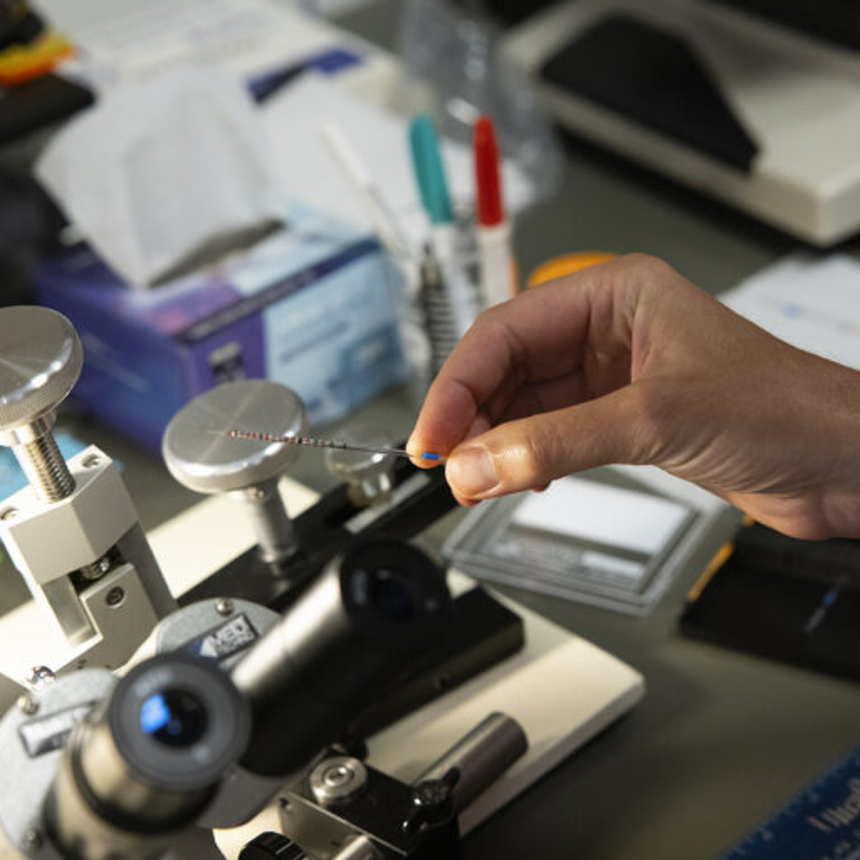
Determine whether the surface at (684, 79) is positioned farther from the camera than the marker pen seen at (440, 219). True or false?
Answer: True
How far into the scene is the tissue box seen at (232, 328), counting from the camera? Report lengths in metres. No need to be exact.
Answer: ~1.08 m
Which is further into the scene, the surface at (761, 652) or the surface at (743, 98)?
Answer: The surface at (743, 98)
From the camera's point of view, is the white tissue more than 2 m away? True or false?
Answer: False
